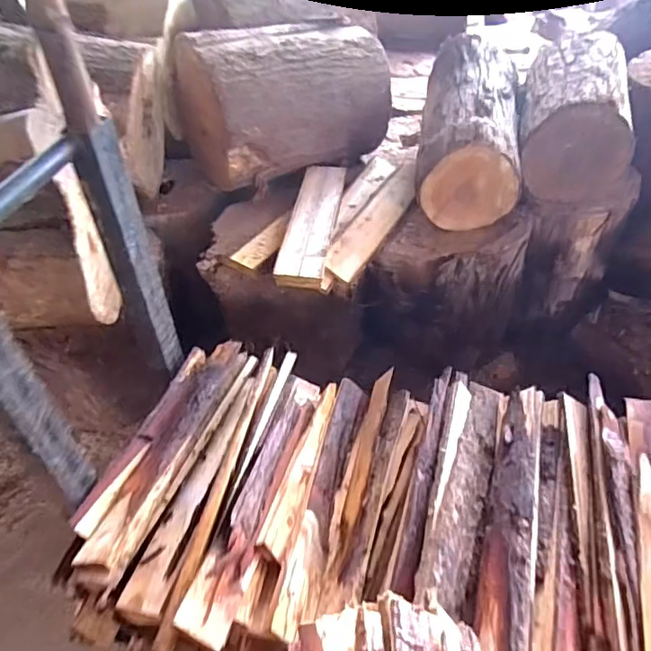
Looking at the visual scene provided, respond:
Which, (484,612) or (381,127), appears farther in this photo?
(381,127)

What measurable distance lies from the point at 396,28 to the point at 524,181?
4.200 ft

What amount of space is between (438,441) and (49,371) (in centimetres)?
100.2

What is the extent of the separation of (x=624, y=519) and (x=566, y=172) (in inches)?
36.25

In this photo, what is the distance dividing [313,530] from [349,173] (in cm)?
102.1

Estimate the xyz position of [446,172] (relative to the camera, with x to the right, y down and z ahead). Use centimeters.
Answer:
(28.9, -36.6, 129.8)

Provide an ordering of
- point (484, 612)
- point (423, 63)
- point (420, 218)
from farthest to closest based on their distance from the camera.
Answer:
point (423, 63) > point (420, 218) > point (484, 612)

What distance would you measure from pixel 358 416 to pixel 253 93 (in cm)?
86.0

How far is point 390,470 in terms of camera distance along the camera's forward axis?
0.965 metres

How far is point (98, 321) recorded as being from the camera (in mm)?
1164

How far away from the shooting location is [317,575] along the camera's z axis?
0.845 meters

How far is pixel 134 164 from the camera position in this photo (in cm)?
141.6

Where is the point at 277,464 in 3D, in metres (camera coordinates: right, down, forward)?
(-0.081, 0.234, 0.914)

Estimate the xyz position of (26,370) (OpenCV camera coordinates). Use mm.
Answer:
(-394, 59, 715)

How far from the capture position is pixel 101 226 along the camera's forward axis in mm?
880

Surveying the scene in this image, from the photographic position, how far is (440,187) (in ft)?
4.389

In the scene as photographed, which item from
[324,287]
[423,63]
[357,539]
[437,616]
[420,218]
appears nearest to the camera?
[437,616]

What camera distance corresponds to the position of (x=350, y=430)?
41.68 inches

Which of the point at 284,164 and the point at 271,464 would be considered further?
the point at 284,164

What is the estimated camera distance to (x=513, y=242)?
137.2 cm

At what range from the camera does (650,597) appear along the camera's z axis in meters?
0.734

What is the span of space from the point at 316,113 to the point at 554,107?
608mm
